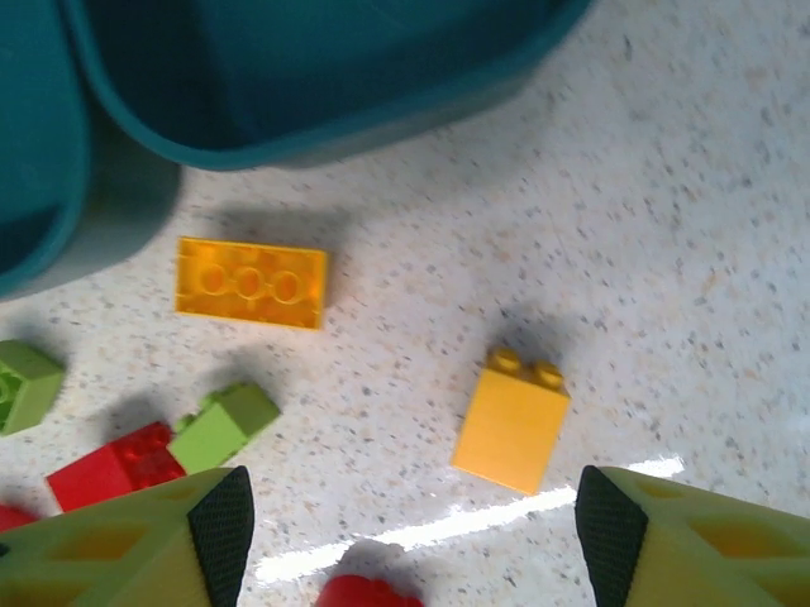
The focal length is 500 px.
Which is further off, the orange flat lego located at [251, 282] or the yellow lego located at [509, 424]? the orange flat lego
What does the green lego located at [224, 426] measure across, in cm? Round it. 2 centimetres
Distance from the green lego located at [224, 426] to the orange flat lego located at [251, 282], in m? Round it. 0.06 metres
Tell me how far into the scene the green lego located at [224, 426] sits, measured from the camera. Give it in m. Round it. 0.19 metres
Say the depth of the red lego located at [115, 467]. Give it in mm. 204 millimetres
